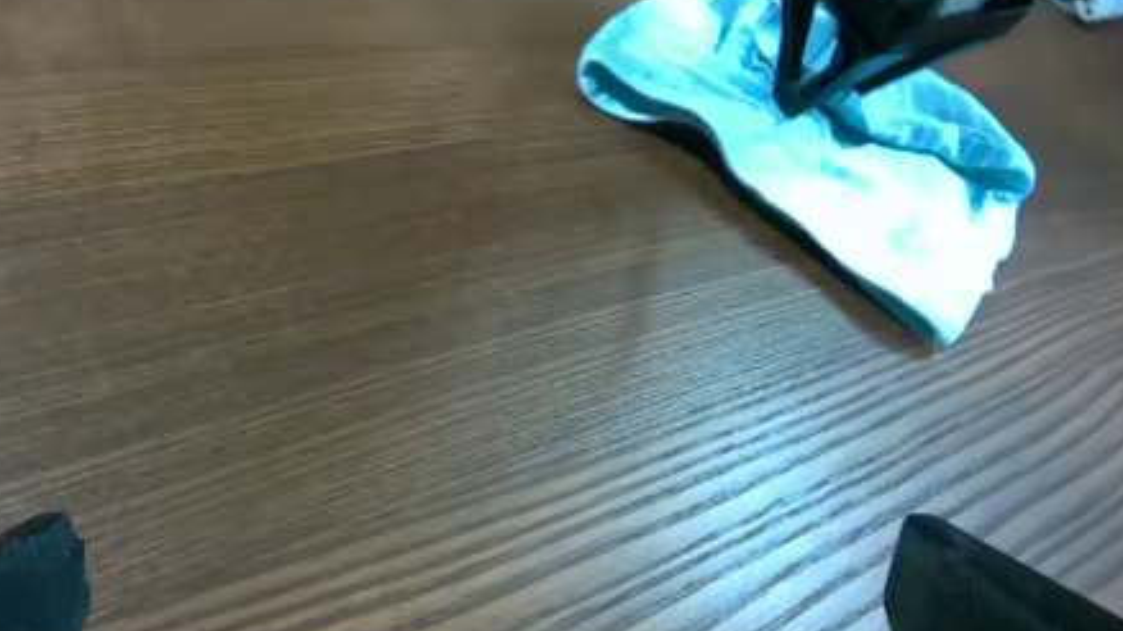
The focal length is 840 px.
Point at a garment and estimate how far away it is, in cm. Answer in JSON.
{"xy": [893, 170], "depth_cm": 36.7}
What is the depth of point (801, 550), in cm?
23.8
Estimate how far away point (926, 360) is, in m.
0.31
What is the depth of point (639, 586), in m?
0.21
